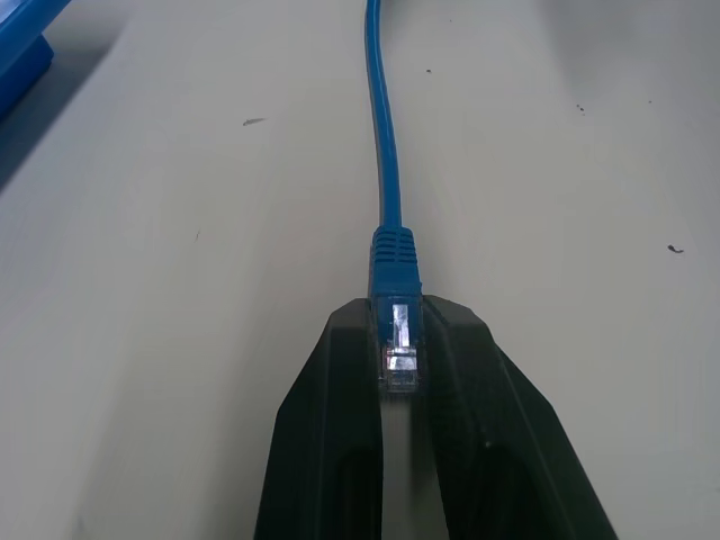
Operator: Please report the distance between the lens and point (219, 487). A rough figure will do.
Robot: around 0.08 m
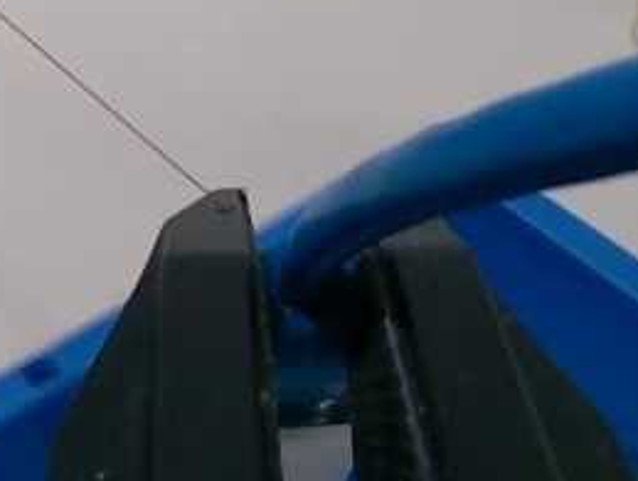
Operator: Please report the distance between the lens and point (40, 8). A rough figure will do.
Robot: around 0.45 m
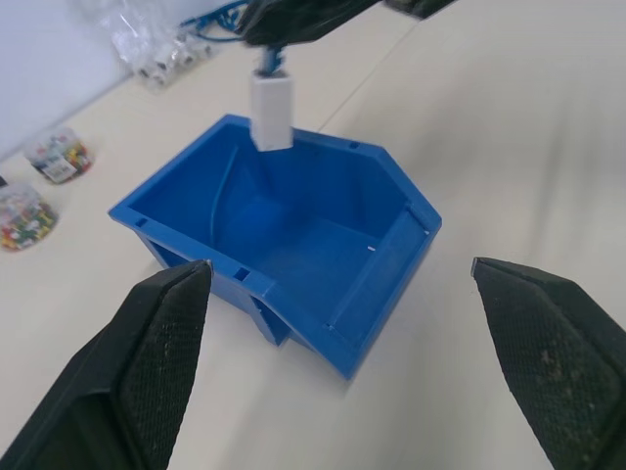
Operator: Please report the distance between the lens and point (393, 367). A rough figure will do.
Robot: around 0.22 m
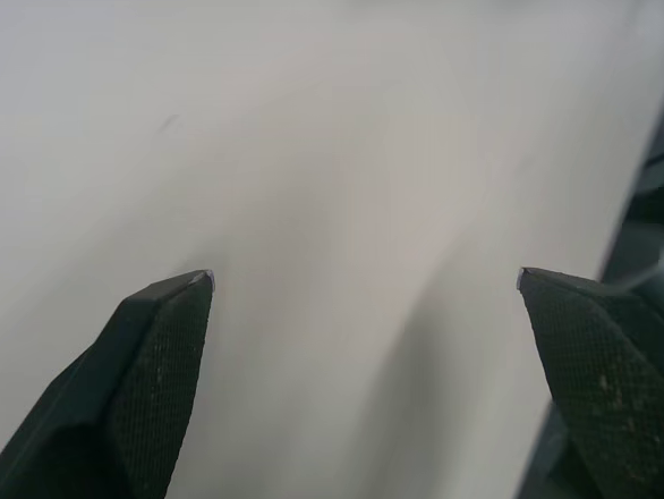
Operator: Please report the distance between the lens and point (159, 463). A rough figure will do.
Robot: around 0.07 m
